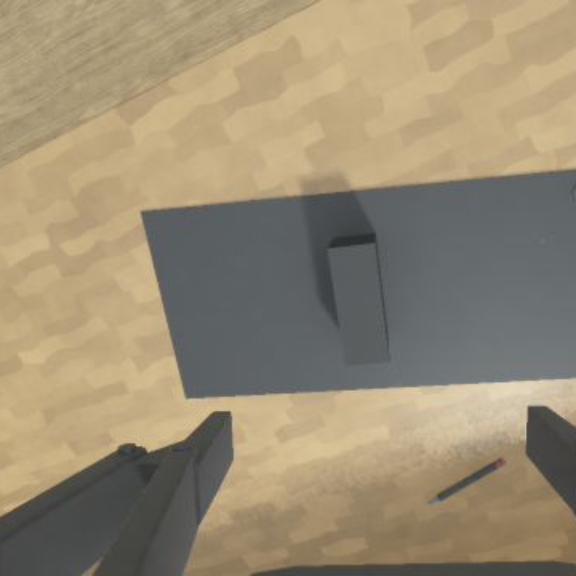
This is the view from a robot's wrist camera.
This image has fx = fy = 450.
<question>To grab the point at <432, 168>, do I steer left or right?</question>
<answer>From what I can see, right.</answer>
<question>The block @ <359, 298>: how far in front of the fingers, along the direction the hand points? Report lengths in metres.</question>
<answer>Still 0.287 metres.</answer>
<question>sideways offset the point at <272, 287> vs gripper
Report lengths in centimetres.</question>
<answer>About 9.4 centimetres left, I think.</answer>
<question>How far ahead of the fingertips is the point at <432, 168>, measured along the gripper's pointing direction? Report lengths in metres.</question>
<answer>Estimated 0.311 metres.</answer>
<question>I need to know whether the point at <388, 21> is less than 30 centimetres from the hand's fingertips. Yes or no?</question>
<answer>no</answer>
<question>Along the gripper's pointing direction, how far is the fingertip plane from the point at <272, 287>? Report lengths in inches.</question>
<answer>13.6 inches ahead.</answer>
